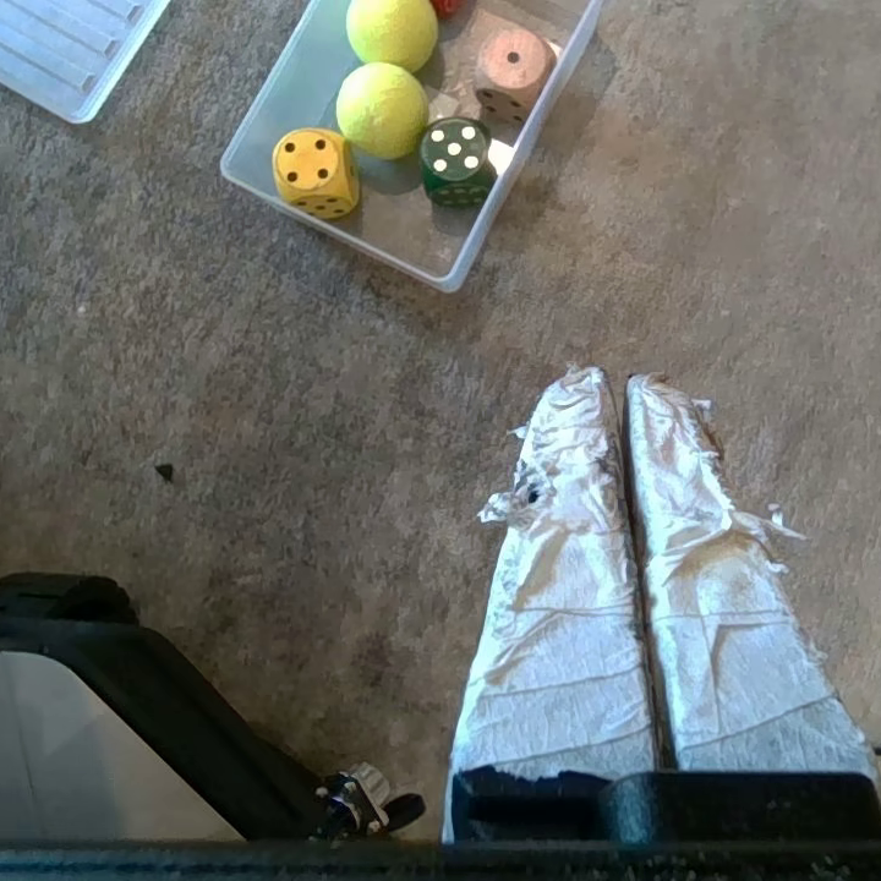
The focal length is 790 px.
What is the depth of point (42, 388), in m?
0.598
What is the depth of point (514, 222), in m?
0.611
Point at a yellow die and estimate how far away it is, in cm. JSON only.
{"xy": [316, 173], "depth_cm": 55.6}
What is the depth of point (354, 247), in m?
0.606
